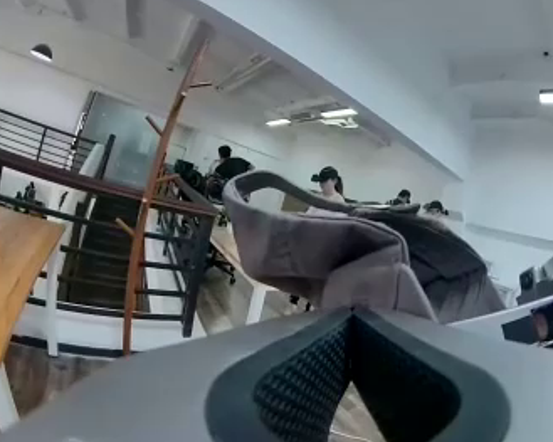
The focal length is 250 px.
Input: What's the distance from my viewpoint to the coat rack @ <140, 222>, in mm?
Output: It's 955 millimeters away.
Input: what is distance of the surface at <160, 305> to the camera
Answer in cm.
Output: Maybe 228.3 centimeters.
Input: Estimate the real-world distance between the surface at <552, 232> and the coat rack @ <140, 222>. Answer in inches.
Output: approx 163.6 inches
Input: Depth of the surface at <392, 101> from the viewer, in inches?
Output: I'd estimate 81.4 inches.
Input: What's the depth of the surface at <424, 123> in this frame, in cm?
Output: 237.1 centimeters.
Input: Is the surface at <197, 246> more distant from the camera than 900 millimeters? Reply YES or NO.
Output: YES
